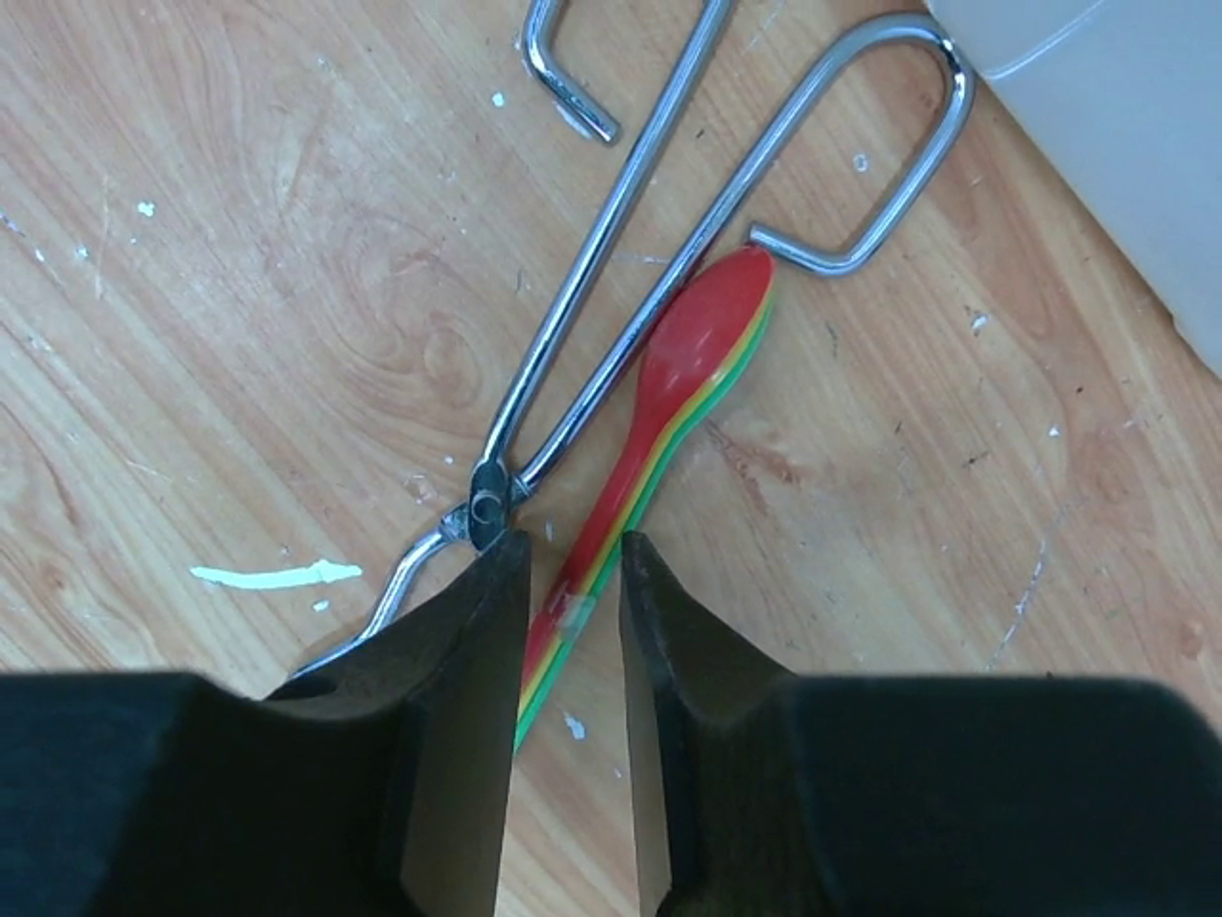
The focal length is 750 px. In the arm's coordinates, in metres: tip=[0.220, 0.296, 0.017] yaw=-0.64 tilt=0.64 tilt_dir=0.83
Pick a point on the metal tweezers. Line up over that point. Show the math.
Metal tweezers: pixel (478, 520)
Where the gripper would land: (573, 549)
Gap right in the image ~ -0.018 m
Gap up in the image ~ 0.006 m
Image right, in the arm's axes = (cos(yaw), sin(yaw)) = (cos(-0.64), sin(-0.64)) = (0.802, -0.597)
Image up, in the arm's axes = (-sin(yaw), cos(yaw)) = (0.597, 0.802)
Move = gap right * image right + gap up * image up = -0.018 * (0.802, -0.597) + 0.006 * (0.597, 0.802) = (-0.011, 0.016) m
New position = tip + move = (0.220, 0.296) + (-0.011, 0.016) = (0.209, 0.312) m
Distance to move = sqrt((-0.011)**2 + 0.016**2) = 0.019 m
Lined up before moving (within 0.02 m)? 0.019 < 0.02, so yes
